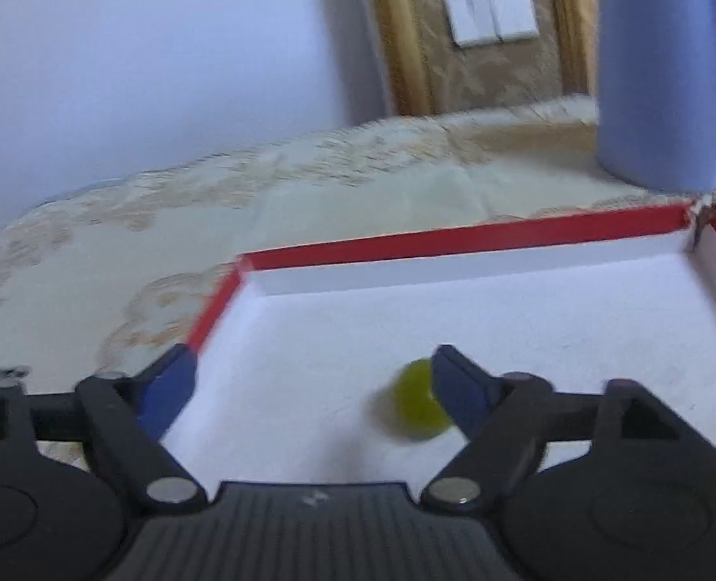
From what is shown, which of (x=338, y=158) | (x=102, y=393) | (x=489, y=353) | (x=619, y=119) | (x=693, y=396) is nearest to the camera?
(x=102, y=393)

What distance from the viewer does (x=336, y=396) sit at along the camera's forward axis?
0.808ft

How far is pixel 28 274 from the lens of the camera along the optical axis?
17.91 inches

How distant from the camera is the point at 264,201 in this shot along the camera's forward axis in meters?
0.471

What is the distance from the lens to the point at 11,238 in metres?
0.568

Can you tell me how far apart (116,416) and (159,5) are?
0.910 m

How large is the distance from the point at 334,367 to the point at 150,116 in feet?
2.612

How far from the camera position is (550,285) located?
277 millimetres

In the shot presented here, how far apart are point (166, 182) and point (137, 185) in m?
0.059

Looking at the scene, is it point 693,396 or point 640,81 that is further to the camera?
point 640,81

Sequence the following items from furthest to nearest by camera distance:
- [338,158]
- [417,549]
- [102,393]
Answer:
[338,158] > [102,393] > [417,549]

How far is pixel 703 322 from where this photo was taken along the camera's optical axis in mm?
220

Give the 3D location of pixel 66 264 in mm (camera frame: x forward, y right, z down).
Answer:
(451, -312, -21)

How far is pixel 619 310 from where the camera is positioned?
0.809 ft

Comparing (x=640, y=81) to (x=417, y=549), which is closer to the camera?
(x=417, y=549)

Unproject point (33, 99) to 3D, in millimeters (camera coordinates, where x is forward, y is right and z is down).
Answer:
(771, -663, -380)

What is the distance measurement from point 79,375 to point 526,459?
1.038 ft

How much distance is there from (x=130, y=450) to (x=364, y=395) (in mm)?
179

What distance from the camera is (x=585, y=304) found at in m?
0.258

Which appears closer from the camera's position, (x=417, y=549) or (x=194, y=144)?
(x=417, y=549)

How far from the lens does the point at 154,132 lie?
2.824 feet

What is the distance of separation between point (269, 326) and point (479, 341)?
5.17 inches

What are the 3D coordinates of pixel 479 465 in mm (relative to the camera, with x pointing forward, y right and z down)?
(69, 19, 27)
